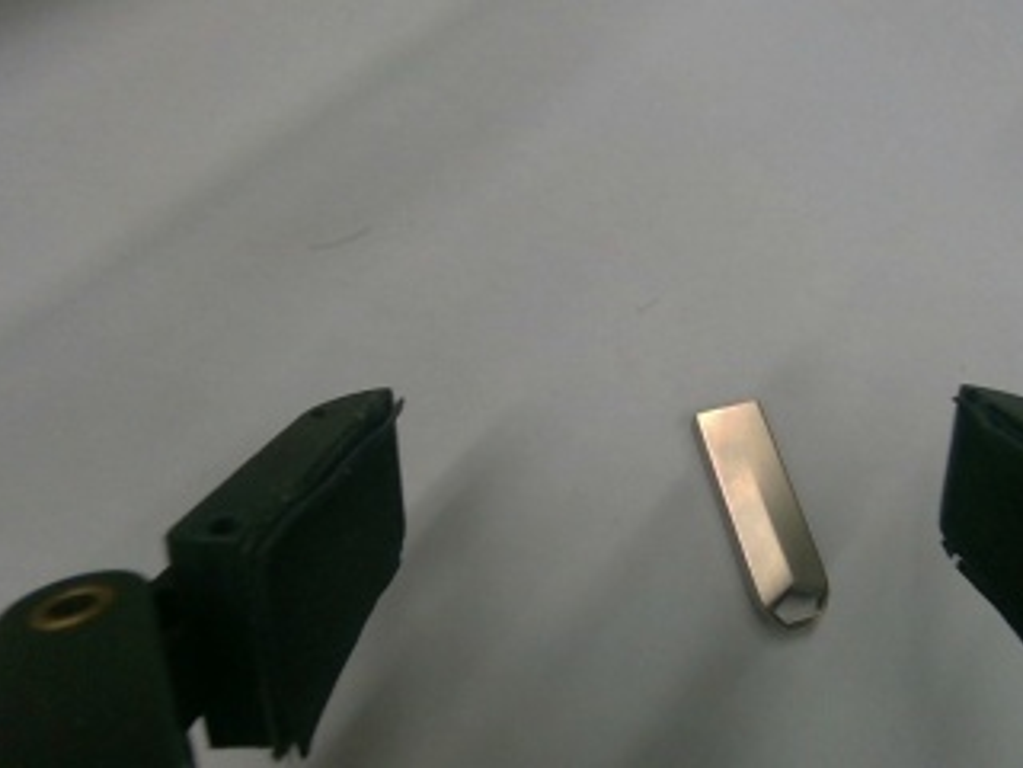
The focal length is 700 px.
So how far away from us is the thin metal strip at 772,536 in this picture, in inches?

Estimated at 4.6 in.

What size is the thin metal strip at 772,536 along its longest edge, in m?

It measures roughly 0.039 m.

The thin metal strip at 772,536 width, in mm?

Close to 12 mm.

